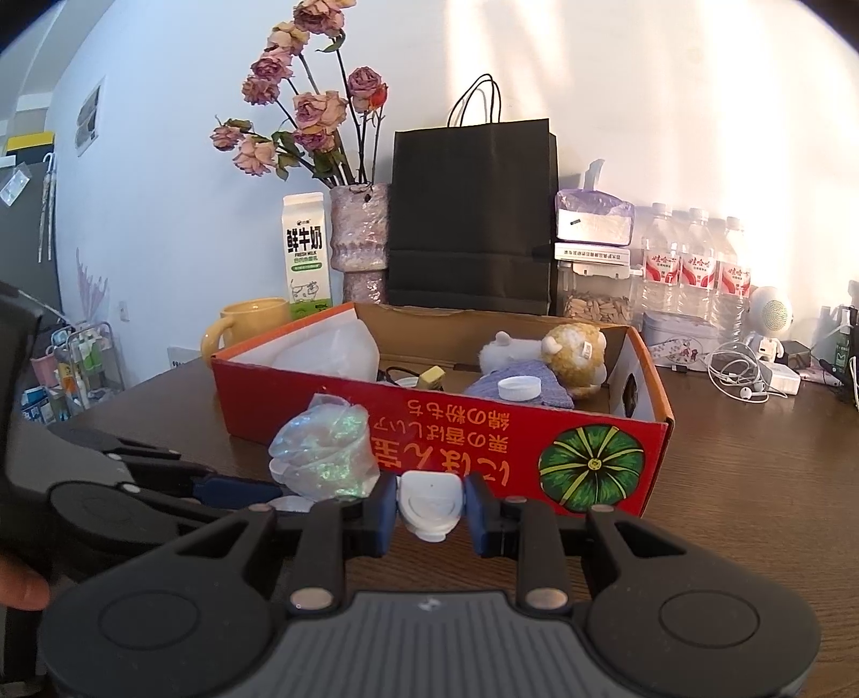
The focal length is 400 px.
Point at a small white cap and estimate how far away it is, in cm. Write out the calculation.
Pixel: (520, 389)
Edge pixels: (498, 389), (541, 389)
Size in pixels = 541 - 498 = 43 px
True size: about 2.9 cm
Distance from the camera = focal length * true size / size in pixels = 400 * 2.9 / 43 = 27.0 cm
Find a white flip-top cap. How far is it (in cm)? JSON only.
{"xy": [428, 497], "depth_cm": 12.7}
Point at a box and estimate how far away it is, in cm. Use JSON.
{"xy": [529, 451], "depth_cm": 21.2}
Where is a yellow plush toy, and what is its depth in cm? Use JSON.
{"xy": [574, 350], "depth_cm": 30.1}
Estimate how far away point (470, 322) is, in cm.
43.2
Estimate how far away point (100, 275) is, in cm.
127.6
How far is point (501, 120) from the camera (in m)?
0.555
